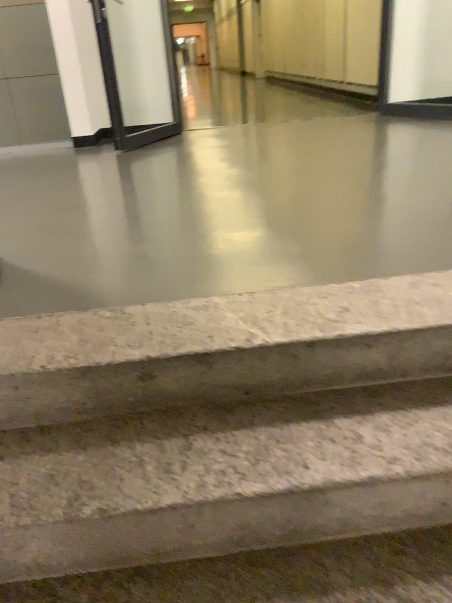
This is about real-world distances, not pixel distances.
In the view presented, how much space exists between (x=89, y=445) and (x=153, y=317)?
375 millimetres

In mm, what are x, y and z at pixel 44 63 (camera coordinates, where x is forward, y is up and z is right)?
(4062, 1887, -1471)

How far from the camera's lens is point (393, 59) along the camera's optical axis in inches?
178

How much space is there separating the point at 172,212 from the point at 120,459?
4.55 ft

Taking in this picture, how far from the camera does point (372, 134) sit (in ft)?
12.1

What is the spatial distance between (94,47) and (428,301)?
12.4ft

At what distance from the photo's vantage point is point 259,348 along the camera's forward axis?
3.91 feet

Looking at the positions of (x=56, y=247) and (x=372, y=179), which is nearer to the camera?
(x=56, y=247)

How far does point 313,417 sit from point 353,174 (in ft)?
5.78

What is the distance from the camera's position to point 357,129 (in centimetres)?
397

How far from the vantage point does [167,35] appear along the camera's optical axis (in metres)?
4.33

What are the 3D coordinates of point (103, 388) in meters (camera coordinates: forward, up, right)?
(1.18, -0.22, -0.29)

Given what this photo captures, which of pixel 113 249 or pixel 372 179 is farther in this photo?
pixel 372 179

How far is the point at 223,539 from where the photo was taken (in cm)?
103

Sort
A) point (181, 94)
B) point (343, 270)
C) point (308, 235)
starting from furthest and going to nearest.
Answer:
point (181, 94) > point (308, 235) > point (343, 270)

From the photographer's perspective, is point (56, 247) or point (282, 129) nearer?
point (56, 247)

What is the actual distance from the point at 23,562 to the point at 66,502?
6.2 inches

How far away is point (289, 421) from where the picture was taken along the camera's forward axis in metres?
1.17

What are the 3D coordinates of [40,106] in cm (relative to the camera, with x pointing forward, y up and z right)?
(418, 159, -156)

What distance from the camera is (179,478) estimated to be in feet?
3.38

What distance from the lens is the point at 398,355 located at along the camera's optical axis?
120 cm

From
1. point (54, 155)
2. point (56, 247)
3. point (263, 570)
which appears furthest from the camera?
point (54, 155)

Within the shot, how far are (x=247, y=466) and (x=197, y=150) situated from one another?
292 cm
